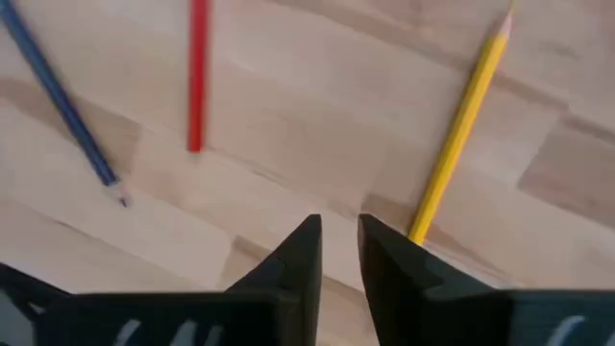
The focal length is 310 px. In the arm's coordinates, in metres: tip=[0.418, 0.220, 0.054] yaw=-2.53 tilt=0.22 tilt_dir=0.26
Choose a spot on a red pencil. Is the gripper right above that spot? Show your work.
Red pencil: pixel (199, 54)
Going straight down, the gripper lands at: (355, 179)
Offset right in the picture ≈ -0.079 m
Offset up in the picture ≈ 0.062 m
Picture right, in the arm's axes = (cos(yaw), sin(yaw)) = (cos(-2.53), sin(-2.53)) = (-0.819, -0.574)
Picture up, in the arm's axes = (-sin(yaw), cos(yaw)) = (0.574, -0.819)
Move = offset right * picture right + offset up * picture up = -0.079 * (-0.819, -0.574) + 0.062 * (0.574, -0.819) = (0.100, -0.005) m
New position = tip + move = (0.418, 0.220) + (0.100, -0.005) = (0.518, 0.215) m
Length of the move = sqrt(0.100^2 + (-0.005)^2) = 0.100 m
Lined up (within 0.02 m)? 0.100 >= 0.02, so no
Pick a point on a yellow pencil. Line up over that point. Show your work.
Yellow pencil: pixel (494, 48)
Going straight down, the gripper lands at: (355, 179)
Offset right in the picture ≈ 0.057 m
Offset up in the picture ≈ 0.062 m
Picture right, in the arm's axes = (cos(yaw), sin(yaw)) = (cos(-2.53), sin(-2.53)) = (-0.819, -0.574)
Picture up, in the arm's axes = (-sin(yaw), cos(yaw)) = (0.574, -0.819)
Move = offset right * picture right + offset up * picture up = 0.057 * (-0.819, -0.574) + 0.062 * (0.574, -0.819) = (-0.011, -0.083) m
New position = tip + move = (0.418, 0.220) + (-0.011, -0.083) = (0.407, 0.137) m
Length of the move = sqrt((-0.011)^2 + (-0.083)^2) = 0.084 m
Lined up before the move (within 0.02 m)? 0.084 >= 0.02, so no
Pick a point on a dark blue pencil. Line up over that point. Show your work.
Dark blue pencil: pixel (33, 54)
Going straight down, the gripper lands at: (355, 179)
Offset right in the picture ≈ -0.173 m
Offset up in the picture ≈ 0.063 m
Picture right, in the arm's axes = (cos(yaw), sin(yaw)) = (cos(-2.53), sin(-2.53)) = (-0.819, -0.574)
Picture up, in the arm's axes = (-sin(yaw), cos(yaw)) = (0.574, -0.819)
Move = offset right * picture right + offset up * picture up = -0.173 * (-0.819, -0.574) + 0.063 * (0.574, -0.819) = (0.178, 0.048) m
New position = tip + move = (0.418, 0.220) + (0.178, 0.048) = (0.596, 0.268) m
Length of the move = sqrt(0.178^2 + 0.048^2) = 0.184 m
Lined up before the move (within 0.02 m)? 0.184 >= 0.02, so no
